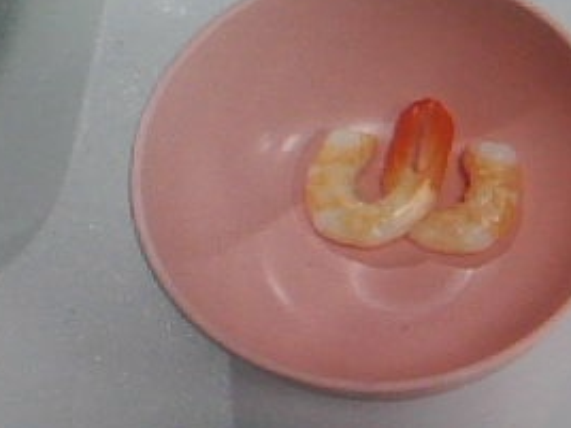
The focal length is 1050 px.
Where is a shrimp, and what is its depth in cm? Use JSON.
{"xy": [463, 228], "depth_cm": 32.8}
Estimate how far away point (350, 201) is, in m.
0.331
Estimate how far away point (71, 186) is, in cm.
35.1
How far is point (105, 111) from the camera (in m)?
0.363
